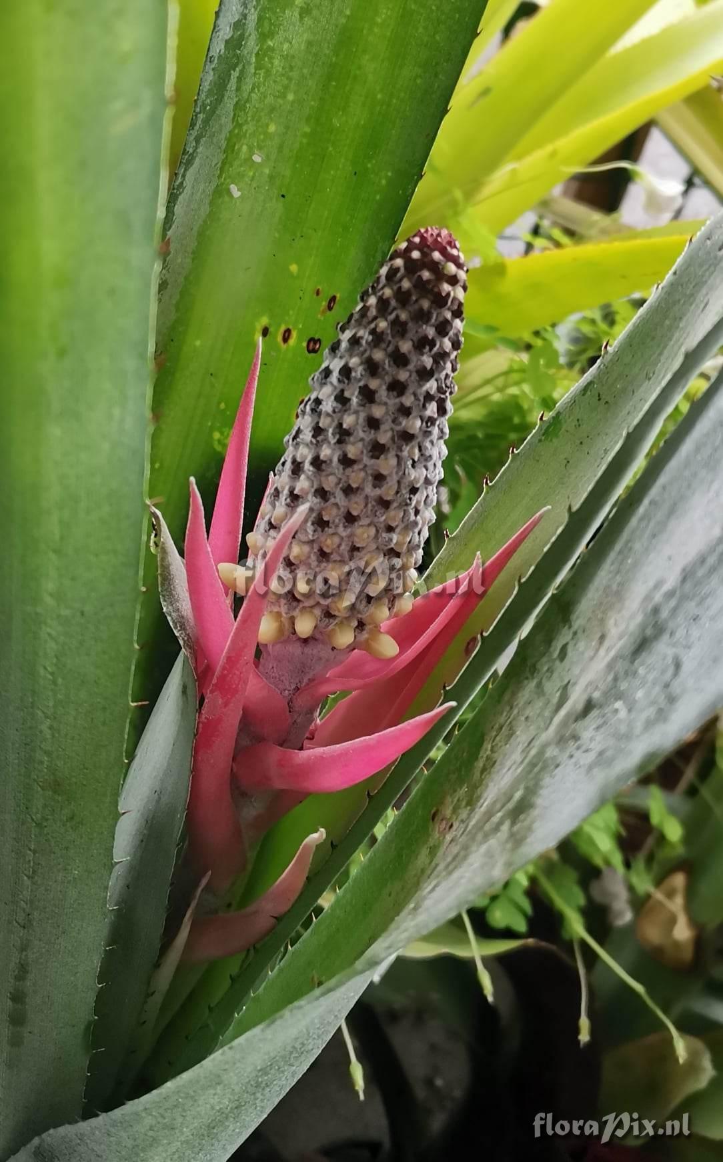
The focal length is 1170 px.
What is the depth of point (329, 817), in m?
0.379
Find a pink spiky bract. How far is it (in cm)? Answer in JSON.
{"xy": [222, 733], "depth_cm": 33.5}
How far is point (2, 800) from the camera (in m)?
0.295
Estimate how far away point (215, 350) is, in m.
0.393
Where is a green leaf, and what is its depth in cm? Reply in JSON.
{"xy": [142, 874], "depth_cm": 35.8}
